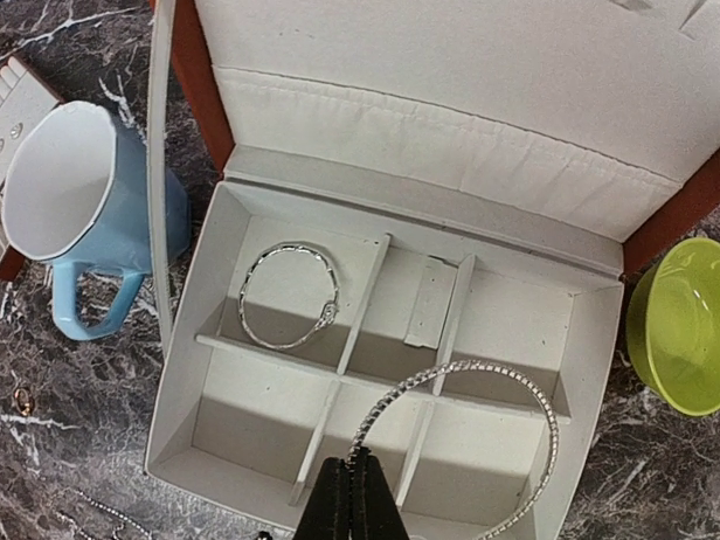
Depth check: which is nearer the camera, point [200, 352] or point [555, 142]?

Point [555, 142]

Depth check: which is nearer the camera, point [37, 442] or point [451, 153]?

Point [451, 153]

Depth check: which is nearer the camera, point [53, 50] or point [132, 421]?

Point [132, 421]

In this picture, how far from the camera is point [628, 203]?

16.0 cm

